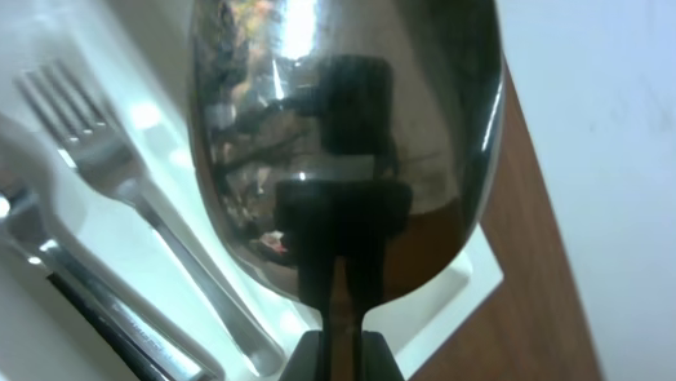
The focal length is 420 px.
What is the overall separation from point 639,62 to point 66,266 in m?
0.358

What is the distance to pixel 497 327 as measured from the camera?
1.141 ft

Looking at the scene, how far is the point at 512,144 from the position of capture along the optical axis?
0.351m

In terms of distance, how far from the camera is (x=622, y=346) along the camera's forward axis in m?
0.404

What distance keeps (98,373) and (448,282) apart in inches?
7.75

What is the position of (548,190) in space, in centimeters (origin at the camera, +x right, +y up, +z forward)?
(19.4, 0.0, 38.2)

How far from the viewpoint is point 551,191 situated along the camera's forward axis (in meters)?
0.381

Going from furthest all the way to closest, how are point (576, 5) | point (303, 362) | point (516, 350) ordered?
point (516, 350) > point (576, 5) > point (303, 362)

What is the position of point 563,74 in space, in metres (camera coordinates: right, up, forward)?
(0.172, 0.089, 0.320)

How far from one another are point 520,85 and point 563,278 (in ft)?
0.613

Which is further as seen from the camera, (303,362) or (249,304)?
(249,304)

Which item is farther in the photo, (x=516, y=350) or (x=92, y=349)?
(x=516, y=350)

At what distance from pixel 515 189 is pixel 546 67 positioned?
0.099 metres

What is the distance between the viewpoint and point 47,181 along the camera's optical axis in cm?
18.8

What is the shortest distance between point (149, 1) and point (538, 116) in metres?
0.304

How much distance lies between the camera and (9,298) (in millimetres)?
180

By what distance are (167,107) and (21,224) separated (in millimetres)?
81

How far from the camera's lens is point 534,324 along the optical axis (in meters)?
0.375

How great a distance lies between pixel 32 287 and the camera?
0.187m

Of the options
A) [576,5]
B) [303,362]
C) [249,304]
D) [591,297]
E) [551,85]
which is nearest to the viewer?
[303,362]

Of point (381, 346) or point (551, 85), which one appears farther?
point (551, 85)

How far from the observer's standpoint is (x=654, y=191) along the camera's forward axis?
12.26 inches

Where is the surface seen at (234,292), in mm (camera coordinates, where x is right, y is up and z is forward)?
(-58, -57, 233)
